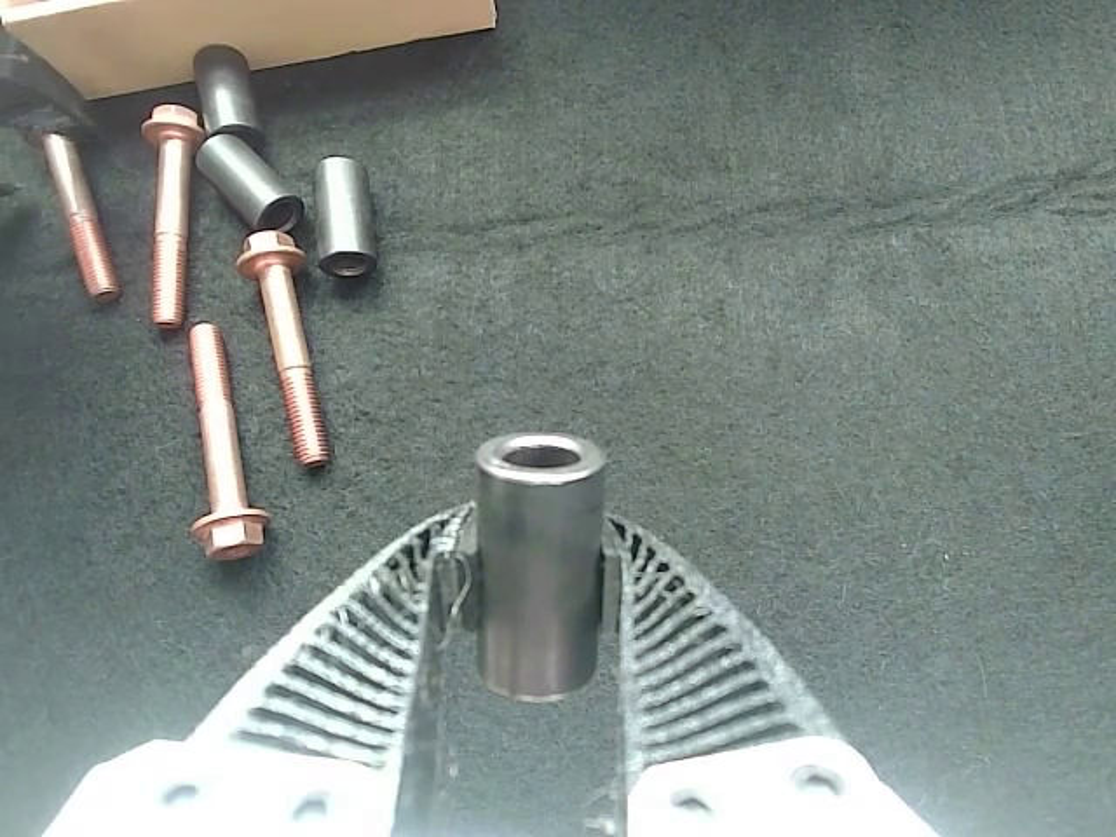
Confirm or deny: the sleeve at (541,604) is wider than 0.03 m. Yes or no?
no

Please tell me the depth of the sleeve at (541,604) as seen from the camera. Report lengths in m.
0.114 m

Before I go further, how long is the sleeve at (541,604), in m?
0.040 m

